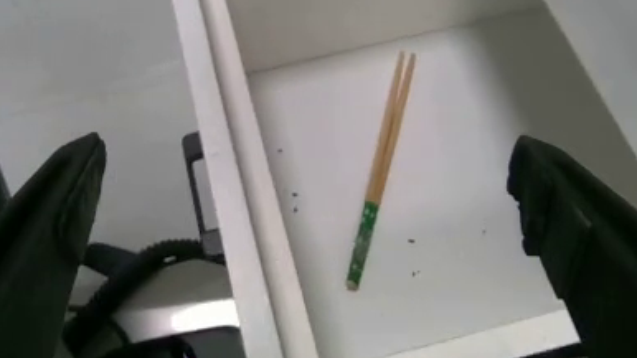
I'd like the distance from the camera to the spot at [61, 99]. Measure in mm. 991 mm
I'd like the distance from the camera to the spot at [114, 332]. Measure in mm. 560 mm
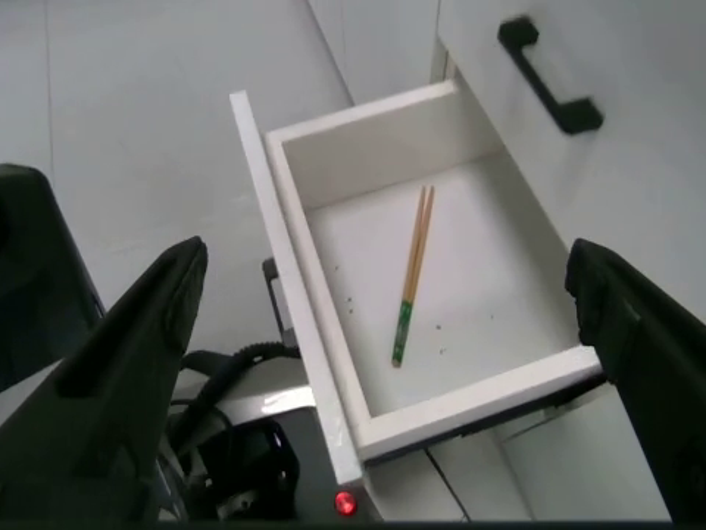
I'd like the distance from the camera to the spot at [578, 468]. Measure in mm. 485 mm
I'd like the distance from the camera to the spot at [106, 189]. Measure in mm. 1189 mm
